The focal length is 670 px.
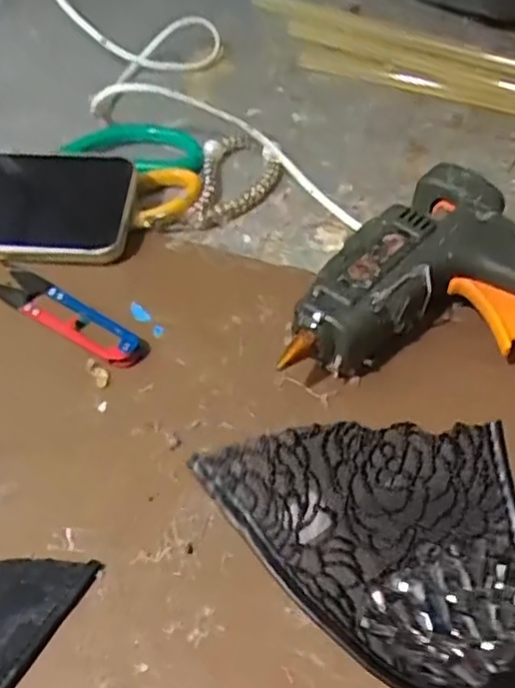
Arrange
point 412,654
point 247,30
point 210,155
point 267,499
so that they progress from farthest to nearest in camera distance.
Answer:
point 247,30
point 210,155
point 267,499
point 412,654

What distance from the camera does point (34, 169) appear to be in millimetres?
475

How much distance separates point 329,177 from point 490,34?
9.05 inches

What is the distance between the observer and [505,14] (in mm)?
594

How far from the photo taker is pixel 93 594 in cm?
29.6

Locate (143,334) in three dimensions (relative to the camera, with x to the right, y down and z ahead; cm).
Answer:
(-6.4, -0.2, 40.4)

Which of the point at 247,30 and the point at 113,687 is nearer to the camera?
the point at 113,687

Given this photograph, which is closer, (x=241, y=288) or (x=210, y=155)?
(x=241, y=288)

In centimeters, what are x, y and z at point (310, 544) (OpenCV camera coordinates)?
(1.7, 6.5, 21.0)

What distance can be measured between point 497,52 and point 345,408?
1.219 feet

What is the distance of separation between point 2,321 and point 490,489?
0.307 meters

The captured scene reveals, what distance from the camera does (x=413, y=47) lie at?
0.587 m

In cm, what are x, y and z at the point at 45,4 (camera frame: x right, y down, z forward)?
(-16.7, -26.3, 63.7)

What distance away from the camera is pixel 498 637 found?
0.586 feet

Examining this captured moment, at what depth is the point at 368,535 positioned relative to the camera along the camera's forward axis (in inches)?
8.39

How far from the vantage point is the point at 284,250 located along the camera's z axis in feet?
1.466

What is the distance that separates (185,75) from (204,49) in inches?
1.45

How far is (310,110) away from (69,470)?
1.119ft

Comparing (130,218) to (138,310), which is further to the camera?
(130,218)

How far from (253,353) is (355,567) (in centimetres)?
19.3

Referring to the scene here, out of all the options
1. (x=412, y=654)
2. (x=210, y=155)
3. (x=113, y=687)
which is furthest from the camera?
(x=210, y=155)

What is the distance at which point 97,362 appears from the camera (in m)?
0.388

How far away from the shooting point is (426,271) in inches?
14.32
